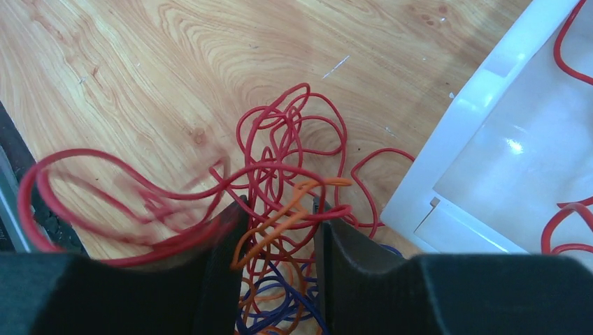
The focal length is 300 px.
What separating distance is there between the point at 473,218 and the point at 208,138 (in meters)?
0.163

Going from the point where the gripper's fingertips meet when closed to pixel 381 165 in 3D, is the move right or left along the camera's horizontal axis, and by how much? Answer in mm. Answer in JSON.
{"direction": "right", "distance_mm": 56}

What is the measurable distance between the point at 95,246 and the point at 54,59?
189 millimetres

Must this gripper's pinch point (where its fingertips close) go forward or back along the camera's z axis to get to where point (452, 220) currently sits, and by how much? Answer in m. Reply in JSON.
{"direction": "back", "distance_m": 0.035}

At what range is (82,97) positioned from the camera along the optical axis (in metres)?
0.254

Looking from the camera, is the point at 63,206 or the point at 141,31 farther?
the point at 141,31

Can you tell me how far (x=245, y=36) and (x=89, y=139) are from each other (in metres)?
0.149

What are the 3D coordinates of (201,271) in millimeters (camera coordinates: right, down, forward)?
(-22, 25, 71)

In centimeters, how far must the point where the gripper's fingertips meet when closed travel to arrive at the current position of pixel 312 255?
3.8

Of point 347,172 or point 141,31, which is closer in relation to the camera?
point 347,172

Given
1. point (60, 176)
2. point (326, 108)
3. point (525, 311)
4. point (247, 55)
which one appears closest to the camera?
point (525, 311)

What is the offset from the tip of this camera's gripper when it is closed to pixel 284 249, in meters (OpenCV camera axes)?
(0.001, 0.026, 0.016)

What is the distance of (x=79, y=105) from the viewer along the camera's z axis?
25.3cm

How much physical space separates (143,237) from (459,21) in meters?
0.244

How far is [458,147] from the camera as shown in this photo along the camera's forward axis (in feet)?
0.320

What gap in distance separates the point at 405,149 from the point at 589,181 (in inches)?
3.25

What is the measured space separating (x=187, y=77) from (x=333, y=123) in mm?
120

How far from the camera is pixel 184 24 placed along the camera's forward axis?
24.2cm

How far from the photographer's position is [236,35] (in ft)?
0.735

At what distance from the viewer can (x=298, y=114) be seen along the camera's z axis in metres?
0.191

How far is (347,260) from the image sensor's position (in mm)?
72

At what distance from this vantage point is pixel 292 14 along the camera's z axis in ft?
0.704

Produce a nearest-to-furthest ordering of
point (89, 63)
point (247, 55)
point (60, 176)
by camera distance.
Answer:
point (247, 55)
point (60, 176)
point (89, 63)

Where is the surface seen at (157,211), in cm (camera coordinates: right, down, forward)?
(-9.2, 3.1, 20.4)

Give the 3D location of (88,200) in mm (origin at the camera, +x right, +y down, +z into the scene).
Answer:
(-154, 26, 223)

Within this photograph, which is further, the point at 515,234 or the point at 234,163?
the point at 234,163

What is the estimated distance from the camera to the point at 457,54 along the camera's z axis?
0.174 meters
